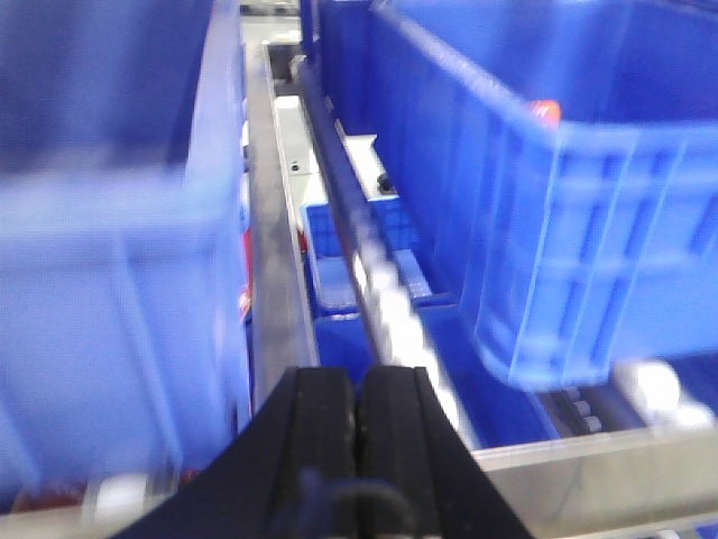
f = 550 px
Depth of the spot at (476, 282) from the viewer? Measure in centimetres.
37.2 centimetres, roughly.
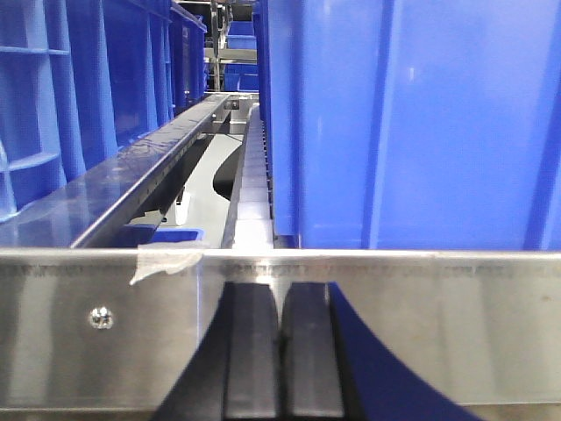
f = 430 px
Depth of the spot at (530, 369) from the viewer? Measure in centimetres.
18.9 centimetres, roughly.
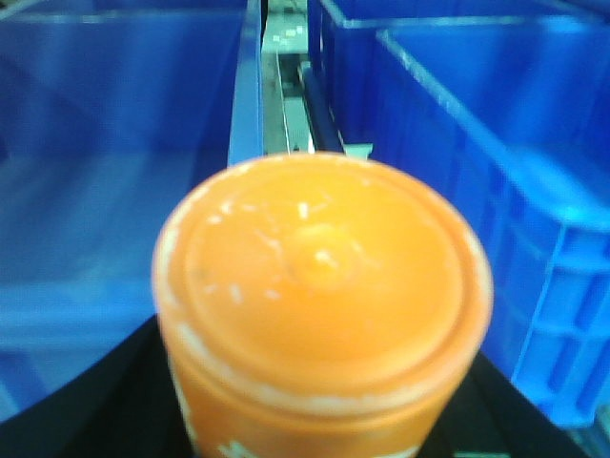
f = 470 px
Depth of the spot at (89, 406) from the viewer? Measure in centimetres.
7.2 centimetres, roughly.
